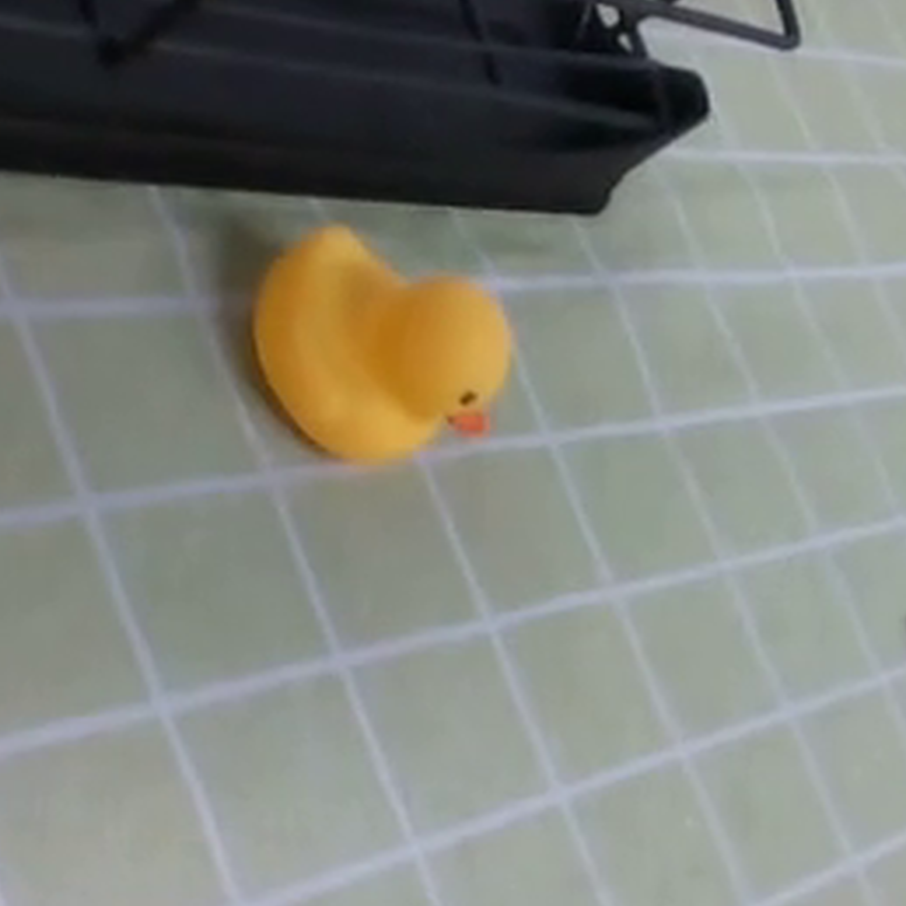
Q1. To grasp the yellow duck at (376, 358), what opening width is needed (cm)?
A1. 5

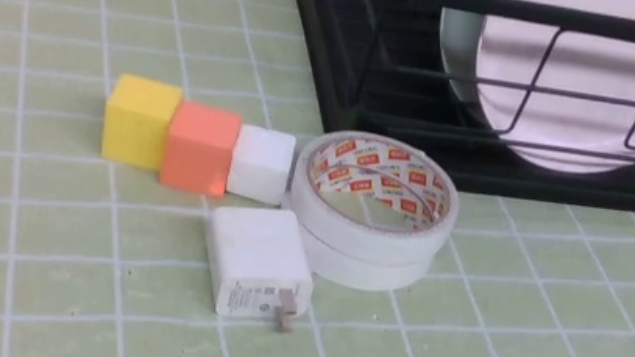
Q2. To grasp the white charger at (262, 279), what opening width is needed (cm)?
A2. 5

